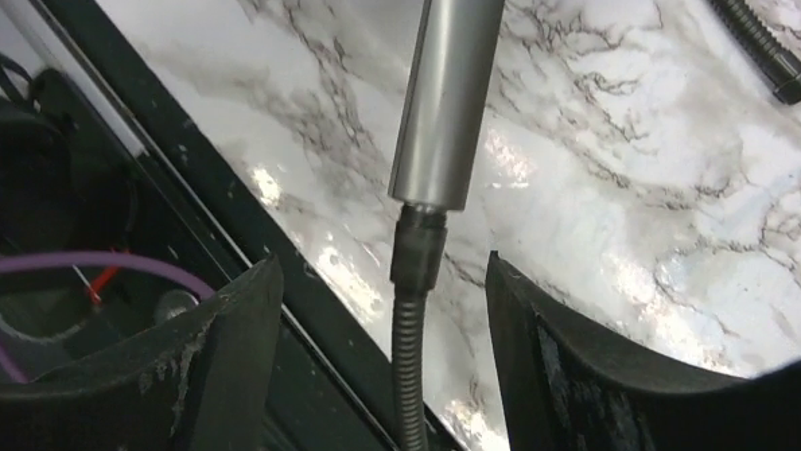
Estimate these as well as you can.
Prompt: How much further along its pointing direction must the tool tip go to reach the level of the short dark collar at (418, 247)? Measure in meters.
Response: 0.038 meters

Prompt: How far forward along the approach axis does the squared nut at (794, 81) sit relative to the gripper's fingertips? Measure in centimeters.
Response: 14.5 centimeters

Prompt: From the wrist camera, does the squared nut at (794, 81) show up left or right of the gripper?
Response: right

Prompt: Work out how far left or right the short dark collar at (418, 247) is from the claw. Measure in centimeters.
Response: right 1.1 centimeters

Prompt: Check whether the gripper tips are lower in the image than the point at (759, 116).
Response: yes

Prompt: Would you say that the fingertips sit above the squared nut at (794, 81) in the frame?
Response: no

